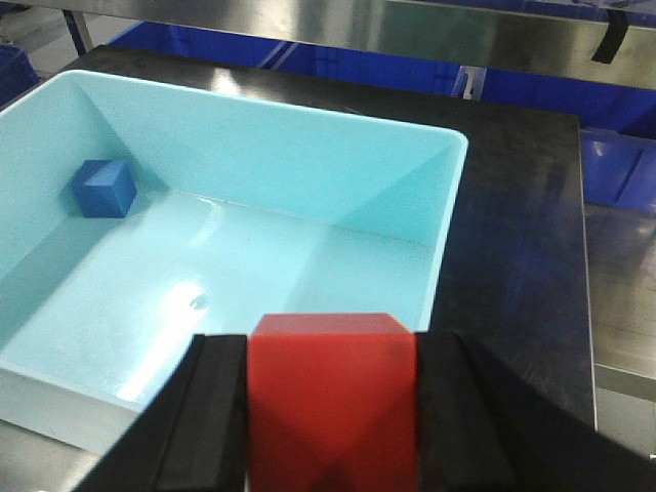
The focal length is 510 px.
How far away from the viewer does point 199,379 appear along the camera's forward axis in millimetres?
91

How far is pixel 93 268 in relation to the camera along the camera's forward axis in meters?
0.39

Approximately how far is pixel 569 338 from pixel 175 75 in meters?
0.53

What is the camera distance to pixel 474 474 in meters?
0.07

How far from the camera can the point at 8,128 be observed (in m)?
0.36

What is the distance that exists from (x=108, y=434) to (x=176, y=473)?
0.677ft

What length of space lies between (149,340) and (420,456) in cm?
28.7

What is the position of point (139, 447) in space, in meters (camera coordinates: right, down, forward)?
(-0.028, 0.032, 0.074)

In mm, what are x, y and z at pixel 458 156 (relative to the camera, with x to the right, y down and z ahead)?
(83, -46, 326)

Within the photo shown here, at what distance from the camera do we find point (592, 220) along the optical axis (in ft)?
3.56

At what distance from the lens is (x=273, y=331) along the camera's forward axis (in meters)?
0.10

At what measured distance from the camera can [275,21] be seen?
22.69 inches

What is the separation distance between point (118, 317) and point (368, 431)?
0.30m

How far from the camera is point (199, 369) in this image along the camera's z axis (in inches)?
3.69

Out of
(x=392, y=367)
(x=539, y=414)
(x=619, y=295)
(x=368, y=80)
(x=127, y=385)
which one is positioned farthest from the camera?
(x=368, y=80)

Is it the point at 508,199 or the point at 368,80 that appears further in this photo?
the point at 368,80

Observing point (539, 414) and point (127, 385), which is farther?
point (127, 385)

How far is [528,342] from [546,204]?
156mm

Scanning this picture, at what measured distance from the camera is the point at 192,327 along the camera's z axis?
0.35 m

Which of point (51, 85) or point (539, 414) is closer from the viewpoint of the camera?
point (539, 414)

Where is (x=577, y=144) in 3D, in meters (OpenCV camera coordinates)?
(0.254, -0.086, 0.524)

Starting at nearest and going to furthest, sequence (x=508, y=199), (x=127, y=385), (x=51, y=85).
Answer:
(x=127, y=385) < (x=51, y=85) < (x=508, y=199)
